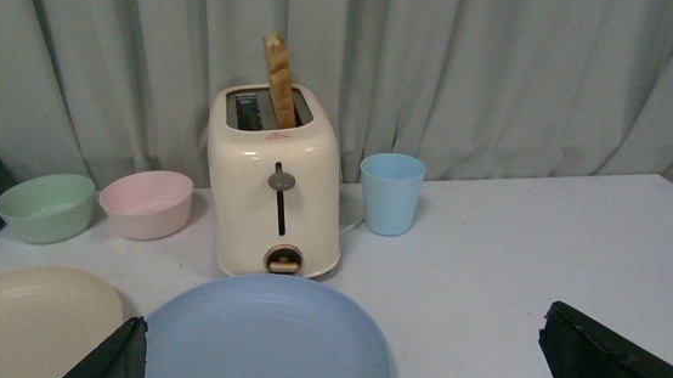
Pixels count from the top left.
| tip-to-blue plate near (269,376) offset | 2 centimeters to the left / 26 centimeters down / 21 centimeters forward |
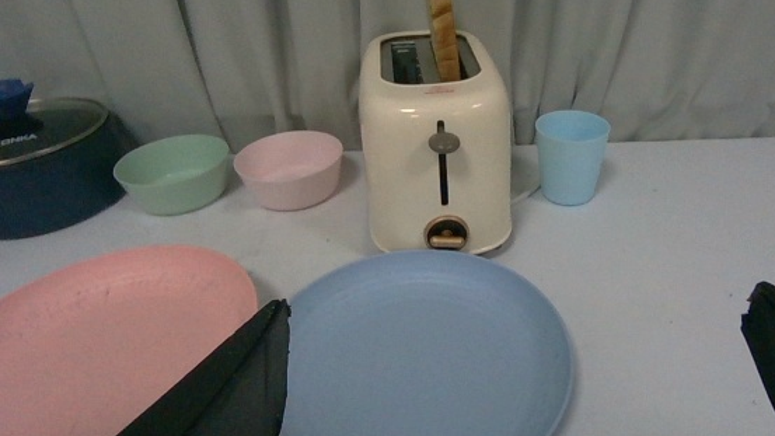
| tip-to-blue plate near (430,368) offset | 2 centimeters to the left / 26 centimeters down / 21 centimeters forward |
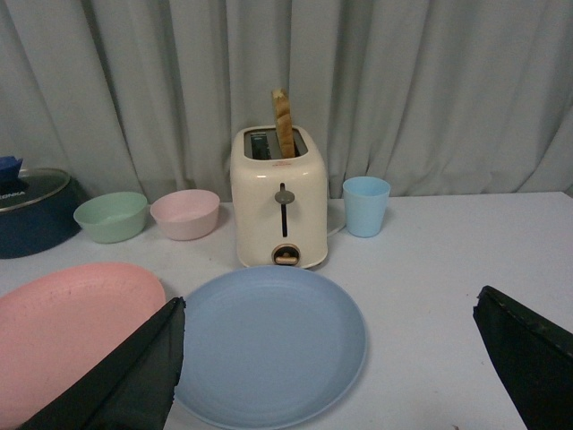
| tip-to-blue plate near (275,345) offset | 2 centimeters to the left / 26 centimeters down / 20 centimeters forward |
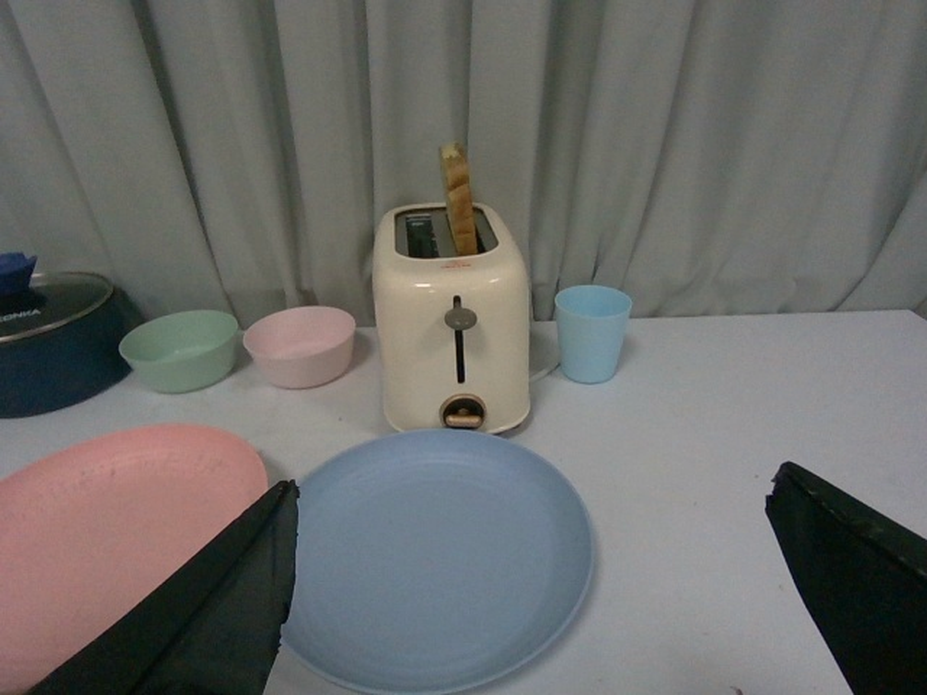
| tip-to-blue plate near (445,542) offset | 2 centimeters to the left / 26 centimeters down / 22 centimeters forward |
